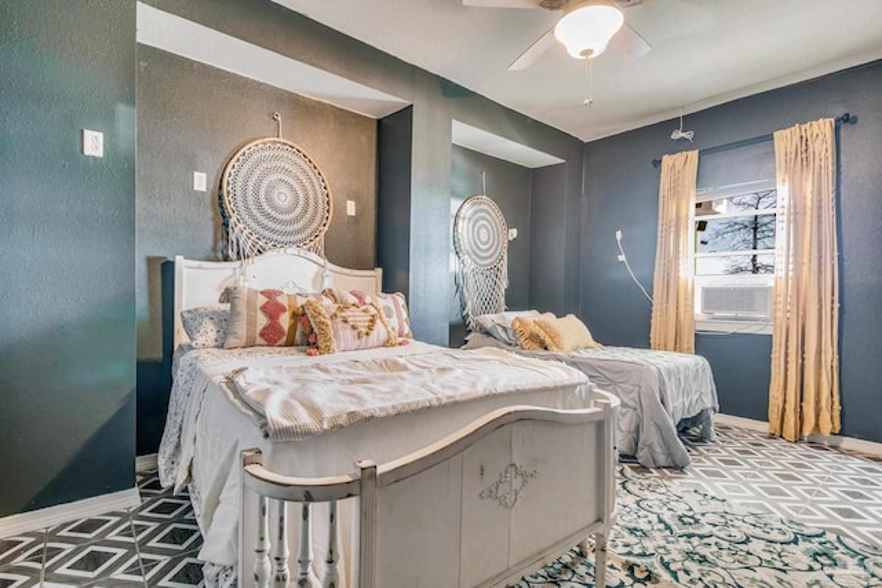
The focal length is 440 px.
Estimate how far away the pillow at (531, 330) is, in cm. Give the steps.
Edges: (511, 320), (549, 348)
Actual size ≈ 35.3 cm
Size in the image = √((549 − 511)² + (348 − 320)²) = 47 px
Depth = focal length × actual size / size in the image = 440 × 35.3 / 47 = 330.5 cm
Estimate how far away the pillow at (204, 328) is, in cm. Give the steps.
Edges: (180, 321), (228, 321)
Actual size ≈ 24.5 cm
Size in the image = 228 − 180 = 48 px
Depth = focal length × actual size / size in the image = 440 × 24.5 / 48 = 224.6 cm
